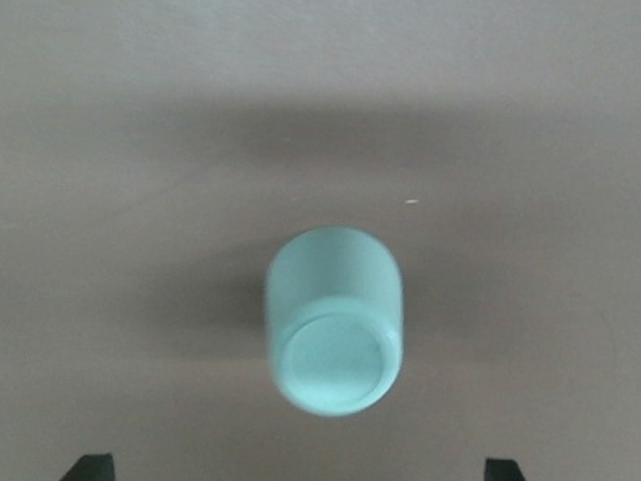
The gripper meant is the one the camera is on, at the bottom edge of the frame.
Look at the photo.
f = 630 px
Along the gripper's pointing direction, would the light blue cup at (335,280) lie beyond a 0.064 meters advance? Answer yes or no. Yes.
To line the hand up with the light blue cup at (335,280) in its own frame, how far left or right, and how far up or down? Right by 0.006 meters and up by 0.030 meters.
